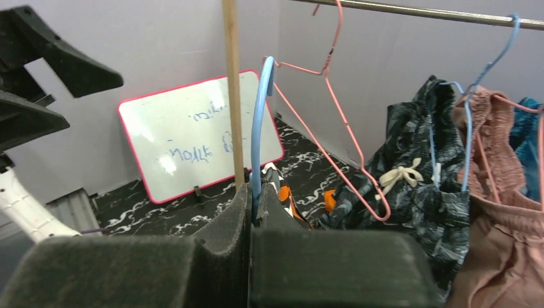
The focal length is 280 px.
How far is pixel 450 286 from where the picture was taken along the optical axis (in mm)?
340

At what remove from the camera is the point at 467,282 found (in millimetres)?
349

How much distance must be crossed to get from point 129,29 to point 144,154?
1.045 feet

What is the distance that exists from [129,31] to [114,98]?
181 mm

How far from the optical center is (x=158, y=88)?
80.4 centimetres

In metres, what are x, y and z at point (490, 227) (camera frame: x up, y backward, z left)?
(-0.096, -0.375, -0.297)

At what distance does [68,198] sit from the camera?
79.9cm

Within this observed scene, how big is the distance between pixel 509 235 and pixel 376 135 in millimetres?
530

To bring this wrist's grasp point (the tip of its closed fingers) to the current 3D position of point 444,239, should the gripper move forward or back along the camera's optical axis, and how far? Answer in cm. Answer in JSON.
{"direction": "forward", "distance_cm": 19.0}

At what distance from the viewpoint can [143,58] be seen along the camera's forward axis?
0.735 meters

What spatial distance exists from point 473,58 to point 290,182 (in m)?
0.550

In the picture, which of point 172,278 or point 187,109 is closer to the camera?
point 172,278

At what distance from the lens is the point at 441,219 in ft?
1.135

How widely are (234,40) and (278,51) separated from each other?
622 mm

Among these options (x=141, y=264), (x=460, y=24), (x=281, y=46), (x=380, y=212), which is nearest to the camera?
(x=141, y=264)

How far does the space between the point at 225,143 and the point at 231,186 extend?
133mm

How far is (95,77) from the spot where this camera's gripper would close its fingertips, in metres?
0.295

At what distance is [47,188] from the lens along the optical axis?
754mm

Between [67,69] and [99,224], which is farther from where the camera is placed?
[99,224]

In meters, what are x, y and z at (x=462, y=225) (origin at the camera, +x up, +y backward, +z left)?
(-0.079, -0.318, -0.220)

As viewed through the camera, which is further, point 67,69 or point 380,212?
point 380,212

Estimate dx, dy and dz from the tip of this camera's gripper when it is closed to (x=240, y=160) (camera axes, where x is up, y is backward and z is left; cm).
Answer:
(1.0, -43.6, 6.0)

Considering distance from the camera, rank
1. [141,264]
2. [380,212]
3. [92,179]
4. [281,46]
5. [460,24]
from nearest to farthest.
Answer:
[141,264] → [380,212] → [460,24] → [92,179] → [281,46]

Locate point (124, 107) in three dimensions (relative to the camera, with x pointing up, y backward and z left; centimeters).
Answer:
(13.3, -74.6, 40.1)

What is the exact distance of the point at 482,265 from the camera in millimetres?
354

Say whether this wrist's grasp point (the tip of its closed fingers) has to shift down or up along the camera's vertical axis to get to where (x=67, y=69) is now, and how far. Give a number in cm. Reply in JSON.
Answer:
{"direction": "up", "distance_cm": 12.1}

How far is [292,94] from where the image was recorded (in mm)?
1048
